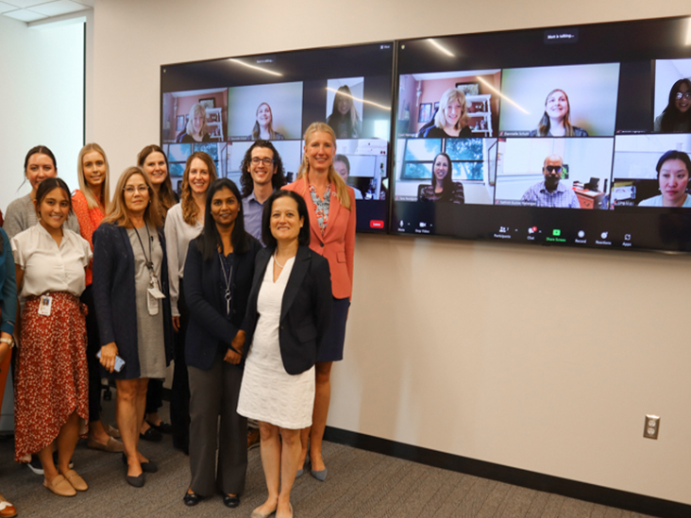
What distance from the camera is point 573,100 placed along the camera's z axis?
9.42 ft

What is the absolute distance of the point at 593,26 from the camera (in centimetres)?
284

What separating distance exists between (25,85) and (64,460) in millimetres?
4334

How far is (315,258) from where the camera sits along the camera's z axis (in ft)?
8.36

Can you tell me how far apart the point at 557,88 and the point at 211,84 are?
87.4 inches

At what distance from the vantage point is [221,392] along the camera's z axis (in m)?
2.72

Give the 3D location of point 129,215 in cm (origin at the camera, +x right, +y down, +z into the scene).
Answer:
(-108, -22, 286)

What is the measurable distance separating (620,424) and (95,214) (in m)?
3.03

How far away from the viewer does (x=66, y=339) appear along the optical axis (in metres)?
2.73

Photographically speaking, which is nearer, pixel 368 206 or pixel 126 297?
pixel 126 297

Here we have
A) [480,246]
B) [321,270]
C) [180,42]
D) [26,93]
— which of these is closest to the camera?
[321,270]

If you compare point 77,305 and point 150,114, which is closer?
point 77,305

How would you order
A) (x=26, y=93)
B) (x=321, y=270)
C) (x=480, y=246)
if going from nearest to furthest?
(x=321, y=270) → (x=480, y=246) → (x=26, y=93)

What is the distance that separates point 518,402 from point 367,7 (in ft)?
7.88

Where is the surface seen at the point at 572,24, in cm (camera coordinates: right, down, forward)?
(112, -116, 290)

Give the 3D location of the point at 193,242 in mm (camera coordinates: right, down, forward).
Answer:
(-700, -74, 2652)

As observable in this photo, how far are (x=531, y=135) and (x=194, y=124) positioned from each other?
88.5 inches

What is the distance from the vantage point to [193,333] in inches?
104

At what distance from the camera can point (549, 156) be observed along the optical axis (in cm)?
292

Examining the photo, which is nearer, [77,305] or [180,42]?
[77,305]

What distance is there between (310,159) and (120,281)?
1122 mm

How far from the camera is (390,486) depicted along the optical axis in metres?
3.05

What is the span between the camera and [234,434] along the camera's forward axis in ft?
8.94
